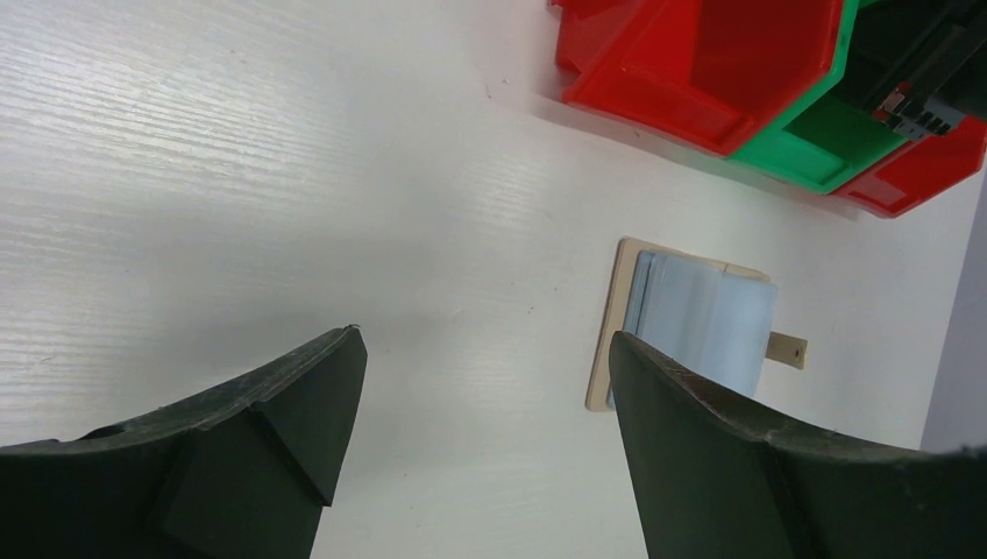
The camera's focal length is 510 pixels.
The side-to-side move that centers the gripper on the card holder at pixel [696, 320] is 132 millimetres to the right.
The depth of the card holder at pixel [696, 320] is 329 millimetres.
